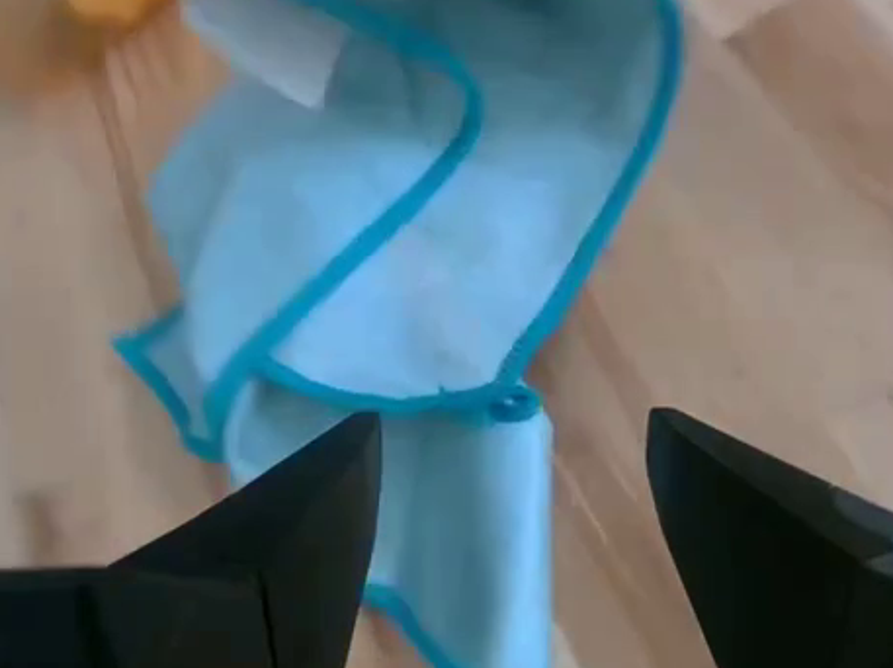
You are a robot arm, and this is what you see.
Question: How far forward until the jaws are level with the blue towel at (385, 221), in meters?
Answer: 0.113

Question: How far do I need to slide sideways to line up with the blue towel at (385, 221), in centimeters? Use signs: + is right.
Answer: -3.5

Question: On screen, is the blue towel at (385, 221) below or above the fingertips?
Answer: Above.

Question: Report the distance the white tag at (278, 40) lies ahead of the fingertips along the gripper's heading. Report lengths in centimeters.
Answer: 11.8

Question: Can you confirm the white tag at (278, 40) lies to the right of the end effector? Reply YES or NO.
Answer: NO.

